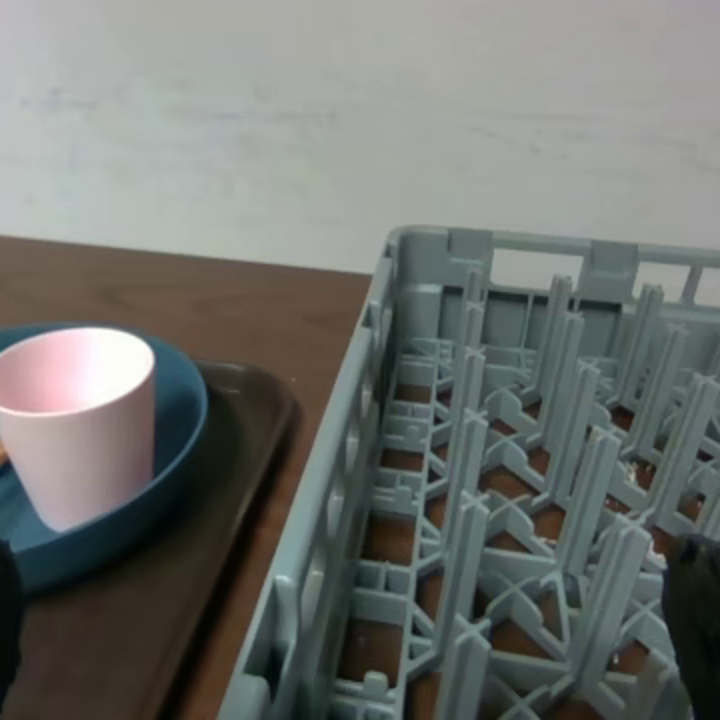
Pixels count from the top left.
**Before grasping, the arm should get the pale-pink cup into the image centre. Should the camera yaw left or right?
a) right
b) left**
b

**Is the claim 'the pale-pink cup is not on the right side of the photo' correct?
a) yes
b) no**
a

